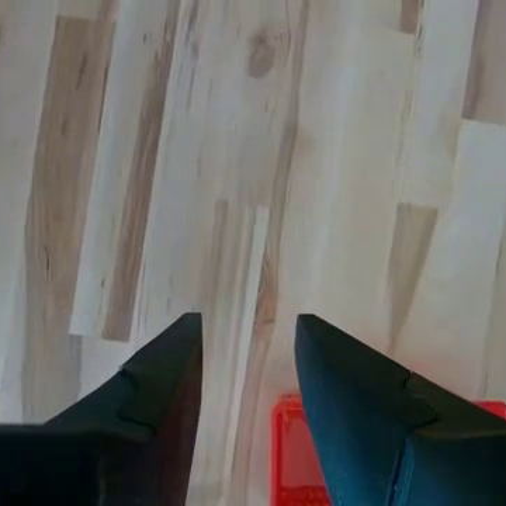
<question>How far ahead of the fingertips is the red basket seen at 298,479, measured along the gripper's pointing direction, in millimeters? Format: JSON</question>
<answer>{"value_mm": 165}</answer>
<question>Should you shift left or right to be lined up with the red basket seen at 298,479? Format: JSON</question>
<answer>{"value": "right"}</answer>
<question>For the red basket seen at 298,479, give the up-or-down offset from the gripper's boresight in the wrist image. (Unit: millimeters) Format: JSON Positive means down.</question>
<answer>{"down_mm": 217}</answer>
